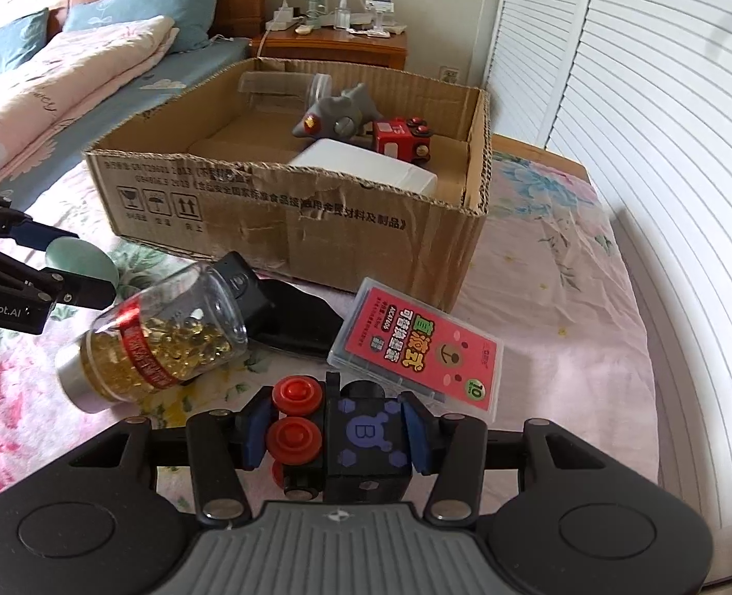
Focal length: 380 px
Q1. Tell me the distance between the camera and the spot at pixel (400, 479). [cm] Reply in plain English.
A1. The camera sees the spot at pixel (400, 479) at a depth of 10.7 cm.

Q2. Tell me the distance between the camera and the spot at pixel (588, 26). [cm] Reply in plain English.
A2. The camera sees the spot at pixel (588, 26) at a depth of 48.4 cm.

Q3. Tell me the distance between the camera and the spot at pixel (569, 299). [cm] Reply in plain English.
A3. The camera sees the spot at pixel (569, 299) at a depth of 24.7 cm.

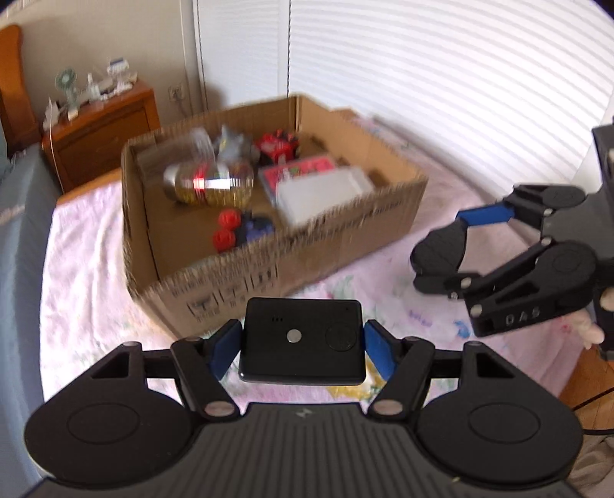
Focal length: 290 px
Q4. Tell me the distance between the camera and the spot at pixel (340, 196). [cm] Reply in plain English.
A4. The camera sees the spot at pixel (340, 196) at a depth of 24.3 cm.

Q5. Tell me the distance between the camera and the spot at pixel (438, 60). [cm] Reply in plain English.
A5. The camera sees the spot at pixel (438, 60) at a depth of 38.1 cm.

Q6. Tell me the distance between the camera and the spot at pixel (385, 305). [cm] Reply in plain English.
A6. The camera sees the spot at pixel (385, 305) at a depth of 24.1 cm.

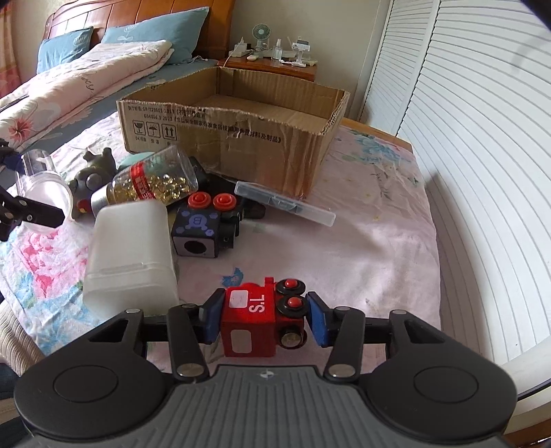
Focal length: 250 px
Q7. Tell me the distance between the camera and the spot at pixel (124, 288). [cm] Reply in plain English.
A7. The camera sees the spot at pixel (124, 288) at a depth of 13.3 cm.

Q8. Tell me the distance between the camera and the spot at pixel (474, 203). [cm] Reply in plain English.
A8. The camera sees the spot at pixel (474, 203) at a depth of 33.2 cm.

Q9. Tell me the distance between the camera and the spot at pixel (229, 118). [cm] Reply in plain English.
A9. The camera sees the spot at pixel (229, 118) at a depth of 22.2 cm.

